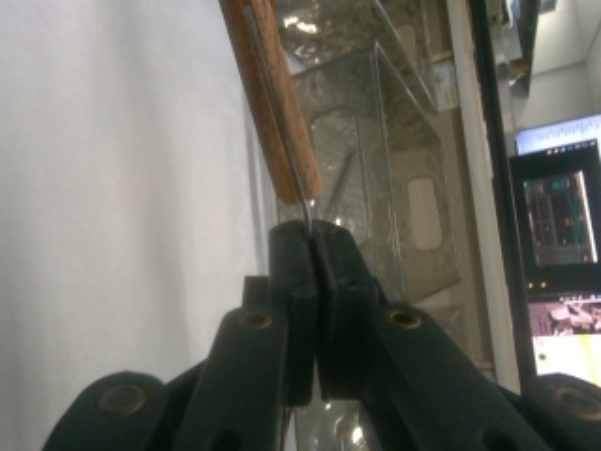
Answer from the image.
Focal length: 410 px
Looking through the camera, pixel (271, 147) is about 10.6 cm away.
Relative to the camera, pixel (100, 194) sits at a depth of 14.9 cm.
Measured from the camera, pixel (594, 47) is 366.0 cm away.
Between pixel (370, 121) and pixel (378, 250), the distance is 7.3 cm.
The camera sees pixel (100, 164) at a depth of 15.1 cm.
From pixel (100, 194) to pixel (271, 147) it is 8.1 cm.
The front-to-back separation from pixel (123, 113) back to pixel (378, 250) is 6.7 cm.
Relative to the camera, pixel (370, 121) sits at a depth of 23.5 cm.
